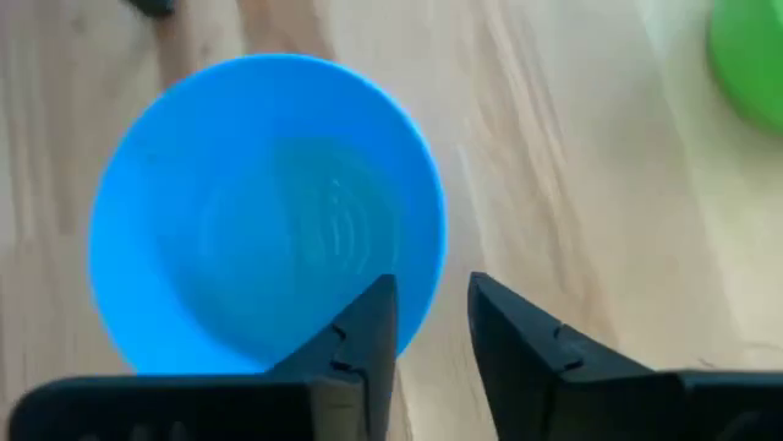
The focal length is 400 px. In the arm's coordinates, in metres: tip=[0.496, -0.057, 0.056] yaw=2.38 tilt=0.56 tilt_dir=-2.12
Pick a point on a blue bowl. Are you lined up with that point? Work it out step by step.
Blue bowl: at (270, 200)
Spot straight below the gripper: (442, 291)
Offset right in the image ≈ -0.070 m
Offset up in the image ≈ 0.037 m
Image right, in the arm's axes = (cos(yaw), sin(yaw)) = (cos(2.38), sin(2.38)) = (-0.724, 0.690)
Image up, in the arm's axes = (-sin(yaw), cos(yaw)) = (-0.690, -0.724)
Move = offset right · image right + offset up · image up = -0.070 · (-0.724, 0.690) + 0.037 · (-0.690, -0.724) = (0.025, -0.075) m
Goal = tip + move = (0.496, -0.057) + (0.025, -0.075) = (0.521, -0.132) m
Distance to move = √(0.025² + (-0.075)²) = 0.079 m
Lined up (within 0.02 m)? 0.079 ≥ 0.02, so no
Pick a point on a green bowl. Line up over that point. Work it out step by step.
Green bowl: at (746, 32)
Spot straight below the gripper: (442, 291)
Offset right in the image ≈ 0.117 m
Offset up in the image ≈ 0.096 m
Image right, in the arm's axes = (cos(yaw), sin(yaw)) = (cos(2.38), sin(2.38)) = (-0.724, 0.690)
Image up, in the arm's axes = (-sin(yaw), cos(yaw)) = (-0.690, -0.724)
Move = offset right · image right + offset up · image up = 0.117 · (-0.724, 0.690) + 0.096 · (-0.690, -0.724) = (-0.151, 0.011) m
Goal = tip + move = (0.496, -0.057) + (-0.151, 0.011) = (0.345, -0.046) m
Distance to move = √((-0.151)² + 0.011²) = 0.151 m
Lined up already (within 0.02 m)? 0.151 ≥ 0.02, so no
